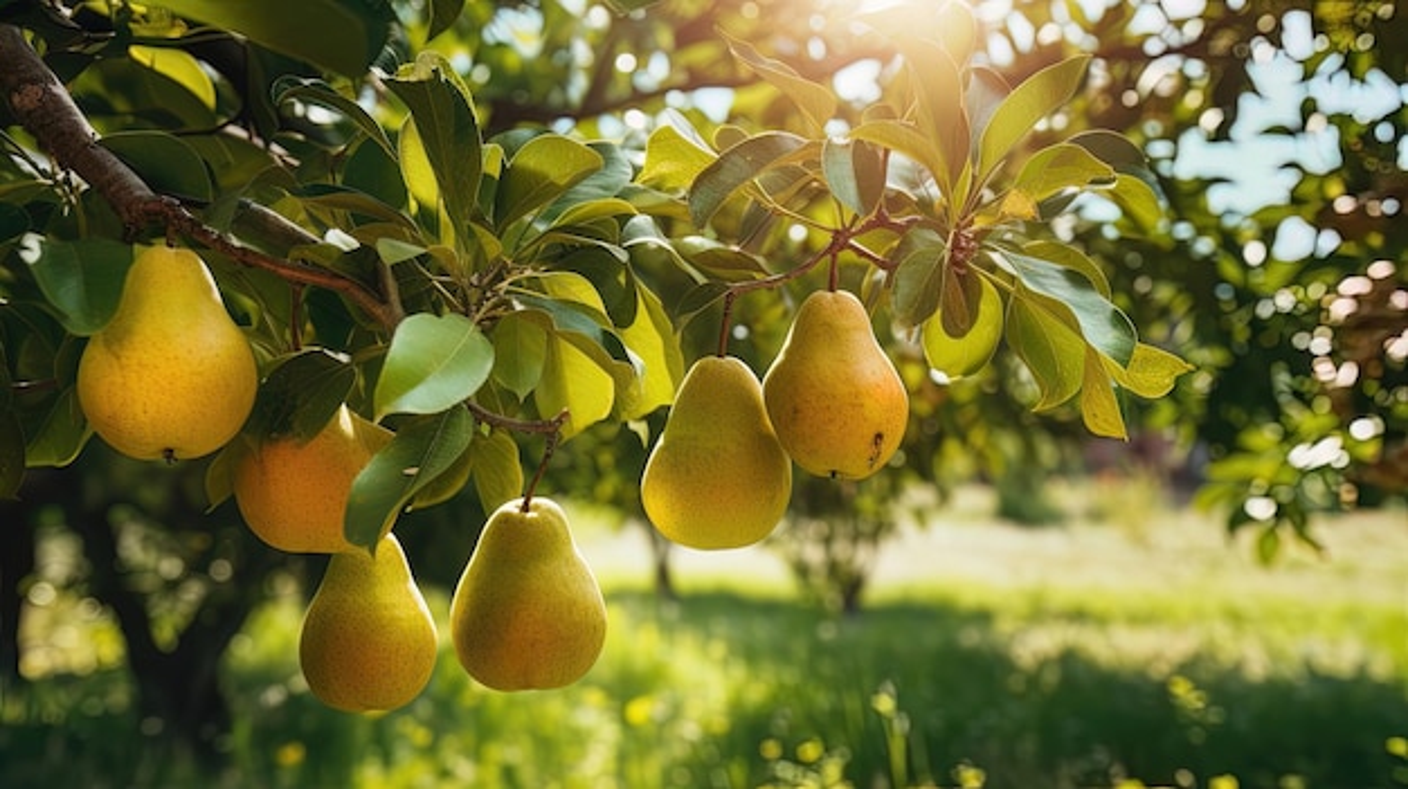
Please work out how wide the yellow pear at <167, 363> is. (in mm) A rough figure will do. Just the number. 76
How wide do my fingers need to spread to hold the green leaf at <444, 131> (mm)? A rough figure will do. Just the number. 36
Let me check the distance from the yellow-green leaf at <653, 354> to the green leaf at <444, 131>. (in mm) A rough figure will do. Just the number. 188
